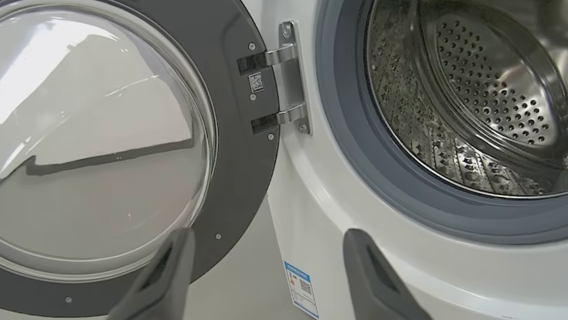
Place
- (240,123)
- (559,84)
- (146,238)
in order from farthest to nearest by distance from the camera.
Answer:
(559,84) > (240,123) > (146,238)

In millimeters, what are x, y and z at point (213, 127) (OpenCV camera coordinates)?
(-79, -36, 413)

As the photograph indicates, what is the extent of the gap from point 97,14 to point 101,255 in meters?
0.221

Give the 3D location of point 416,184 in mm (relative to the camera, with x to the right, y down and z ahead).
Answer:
(143, 28, 429)

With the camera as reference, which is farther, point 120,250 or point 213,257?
point 213,257

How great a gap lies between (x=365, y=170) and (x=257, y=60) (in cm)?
17.2

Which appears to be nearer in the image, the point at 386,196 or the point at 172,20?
the point at 172,20

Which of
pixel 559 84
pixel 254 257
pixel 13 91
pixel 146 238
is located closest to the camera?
pixel 13 91

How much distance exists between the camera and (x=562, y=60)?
0.551 m

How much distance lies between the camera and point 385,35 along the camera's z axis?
593 mm

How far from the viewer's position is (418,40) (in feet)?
2.077

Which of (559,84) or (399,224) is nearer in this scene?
(399,224)

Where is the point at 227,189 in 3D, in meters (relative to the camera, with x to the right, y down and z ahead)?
(-0.069, 0.036, 0.445)

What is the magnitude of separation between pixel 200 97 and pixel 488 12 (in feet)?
1.462

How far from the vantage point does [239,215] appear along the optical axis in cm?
46.5

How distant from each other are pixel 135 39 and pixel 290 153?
23.7cm

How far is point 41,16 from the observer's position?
1.018 ft

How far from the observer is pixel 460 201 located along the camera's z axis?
16.03 inches

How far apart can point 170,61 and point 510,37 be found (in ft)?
1.608

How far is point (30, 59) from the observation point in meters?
0.305

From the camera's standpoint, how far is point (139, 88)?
0.326 metres

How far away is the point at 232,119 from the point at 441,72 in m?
0.390

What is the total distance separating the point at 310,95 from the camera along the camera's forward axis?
450 mm
